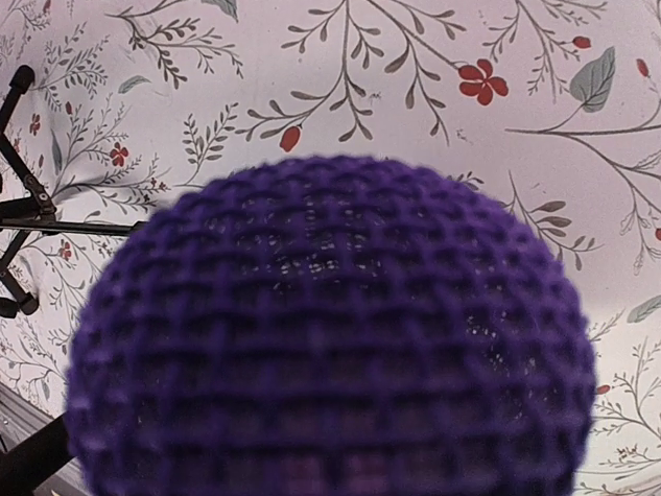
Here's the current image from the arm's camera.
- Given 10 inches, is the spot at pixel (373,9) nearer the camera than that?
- yes
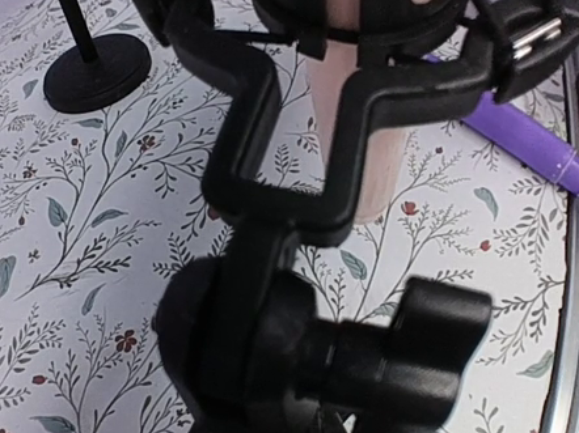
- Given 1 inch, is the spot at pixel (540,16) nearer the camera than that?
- no
